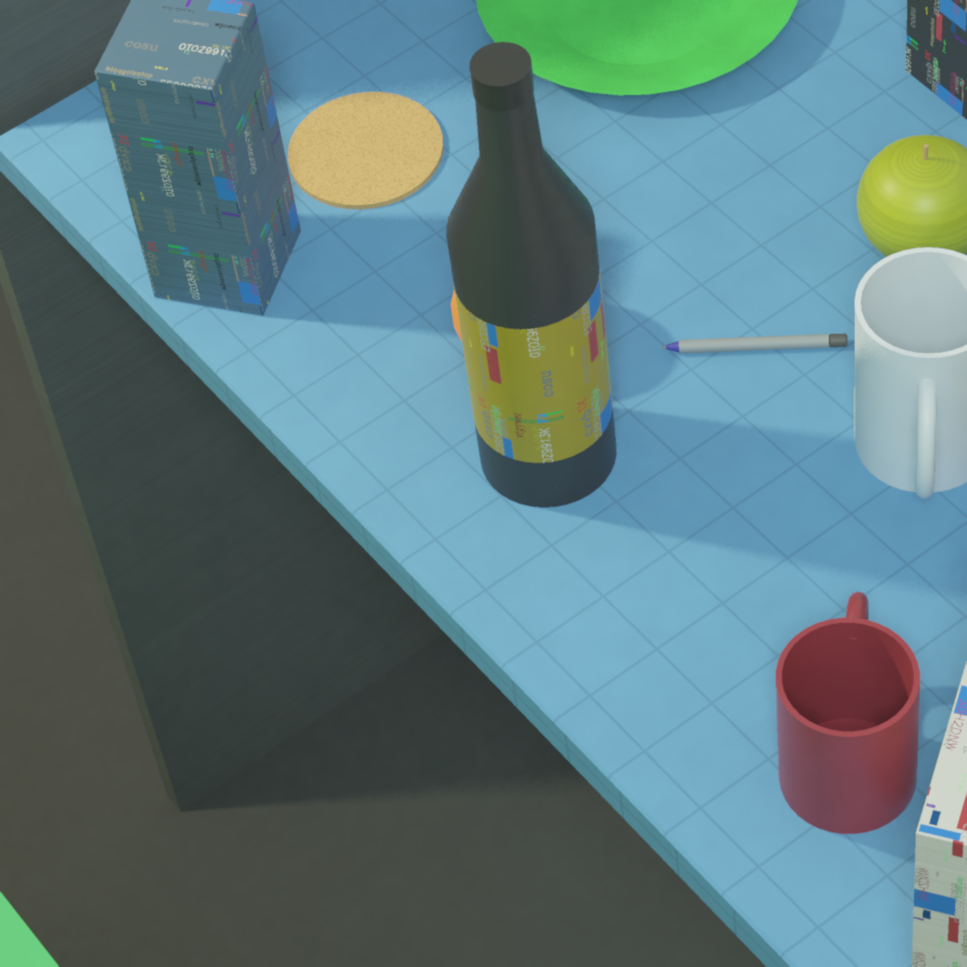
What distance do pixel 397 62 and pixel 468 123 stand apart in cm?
7.2

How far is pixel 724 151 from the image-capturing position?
185.1 centimetres

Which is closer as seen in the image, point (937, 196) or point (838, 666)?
point (838, 666)

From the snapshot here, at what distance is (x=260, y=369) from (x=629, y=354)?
211 millimetres

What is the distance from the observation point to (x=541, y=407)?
1.63 m

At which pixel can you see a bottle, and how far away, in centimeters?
(529,301), 156.5 centimeters

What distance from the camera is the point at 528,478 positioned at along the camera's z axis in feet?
5.51

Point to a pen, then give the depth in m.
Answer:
(758, 343), 1.749 m

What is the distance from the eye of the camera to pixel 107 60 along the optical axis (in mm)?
1679

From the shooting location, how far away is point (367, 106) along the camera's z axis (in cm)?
189.6

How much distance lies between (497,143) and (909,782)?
37.7cm

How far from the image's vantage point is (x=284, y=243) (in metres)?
1.82

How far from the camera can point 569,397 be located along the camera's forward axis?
163.2 cm

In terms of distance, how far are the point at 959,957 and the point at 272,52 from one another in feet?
2.66

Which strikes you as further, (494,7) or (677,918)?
(677,918)

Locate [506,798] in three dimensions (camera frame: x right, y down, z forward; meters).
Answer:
(0.018, 0.256, 2.524)

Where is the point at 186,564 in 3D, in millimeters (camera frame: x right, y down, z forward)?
(-224, 61, 2340)

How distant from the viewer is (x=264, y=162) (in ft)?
5.77

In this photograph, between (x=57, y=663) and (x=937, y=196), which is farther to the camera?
(x=57, y=663)
